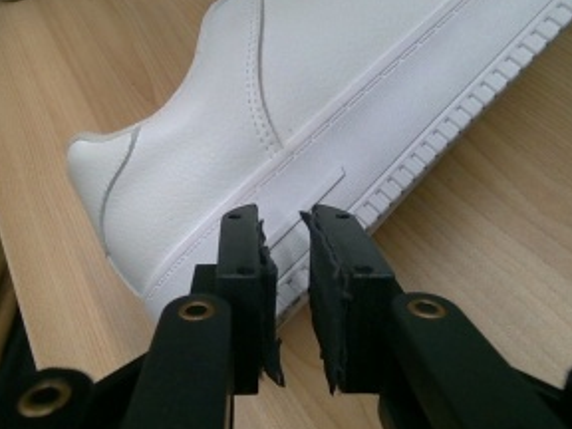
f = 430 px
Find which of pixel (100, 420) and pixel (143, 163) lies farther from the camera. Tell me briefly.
Farther: pixel (143, 163)

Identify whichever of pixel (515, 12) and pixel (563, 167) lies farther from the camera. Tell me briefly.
Looks like pixel (563, 167).

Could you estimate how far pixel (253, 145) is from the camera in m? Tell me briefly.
The camera is 0.130 meters from pixel (253, 145).

